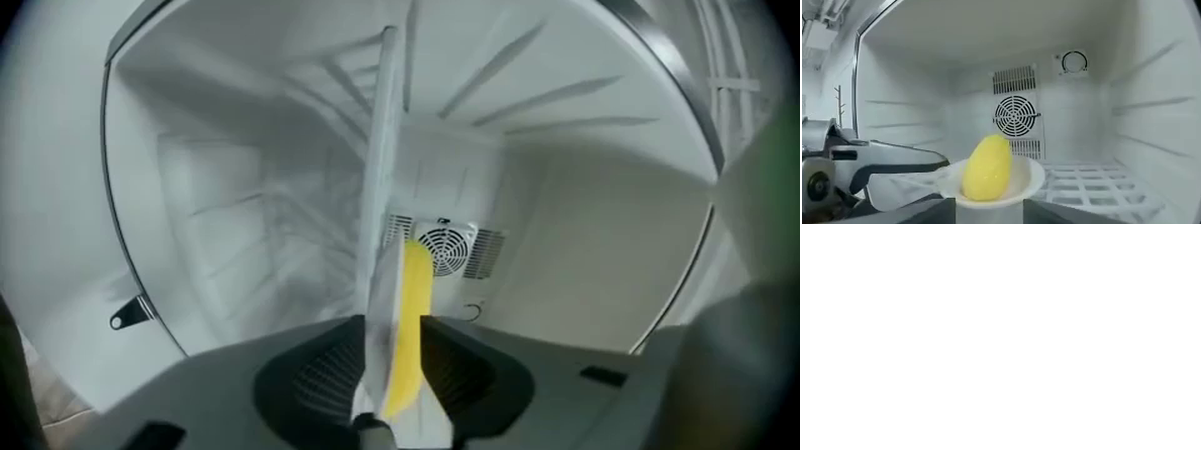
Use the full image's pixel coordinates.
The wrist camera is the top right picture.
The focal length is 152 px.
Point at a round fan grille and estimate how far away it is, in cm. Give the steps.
Location: (1016, 113)
Edge pixels: (1000, 101), (1030, 131)
Apparent size = sqrt((1030 - 1000)^2 + (131 - 101)^2) = 42 px
Physical size: about 8.3 cm
Distance from the camera = focal length * physical size / apparent size = 152 * 8.3 / 42 = 30.0 cm
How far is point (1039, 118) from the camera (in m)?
0.28
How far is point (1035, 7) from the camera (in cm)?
16.5
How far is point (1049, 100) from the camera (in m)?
0.27
